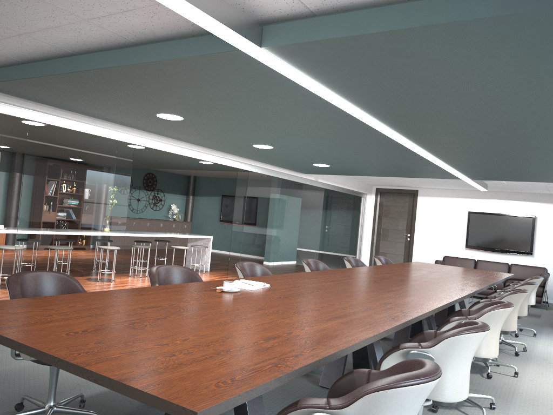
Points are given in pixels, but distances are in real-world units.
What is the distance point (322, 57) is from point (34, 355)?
188 centimetres

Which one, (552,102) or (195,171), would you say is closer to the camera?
(552,102)

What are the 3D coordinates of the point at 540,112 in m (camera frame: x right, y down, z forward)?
(1.74, -0.63, 3.16)

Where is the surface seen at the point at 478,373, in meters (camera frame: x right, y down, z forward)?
(1.75, 1.44, 4.15)

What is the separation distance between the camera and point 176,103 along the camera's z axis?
154 inches

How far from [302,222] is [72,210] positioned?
4.91 meters

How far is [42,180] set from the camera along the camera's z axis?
184 inches

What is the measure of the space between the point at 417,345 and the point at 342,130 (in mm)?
2542

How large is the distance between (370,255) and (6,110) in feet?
29.5

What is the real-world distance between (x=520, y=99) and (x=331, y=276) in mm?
2098

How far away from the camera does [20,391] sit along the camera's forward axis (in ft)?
9.40

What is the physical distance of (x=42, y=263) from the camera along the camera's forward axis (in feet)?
15.5

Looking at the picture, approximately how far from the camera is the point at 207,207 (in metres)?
14.5

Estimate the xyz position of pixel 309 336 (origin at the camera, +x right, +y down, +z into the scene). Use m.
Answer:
(0.13, 0.53, 1.95)

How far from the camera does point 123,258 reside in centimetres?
1043

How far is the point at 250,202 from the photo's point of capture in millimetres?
7630

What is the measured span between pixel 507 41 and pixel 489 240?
8963mm

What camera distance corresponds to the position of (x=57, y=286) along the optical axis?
2671 mm

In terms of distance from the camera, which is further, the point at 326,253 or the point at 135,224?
the point at 135,224

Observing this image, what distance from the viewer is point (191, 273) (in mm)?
3491

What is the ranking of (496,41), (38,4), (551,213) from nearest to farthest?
(496,41)
(38,4)
(551,213)

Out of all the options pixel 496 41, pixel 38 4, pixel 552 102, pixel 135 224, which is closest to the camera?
pixel 496 41
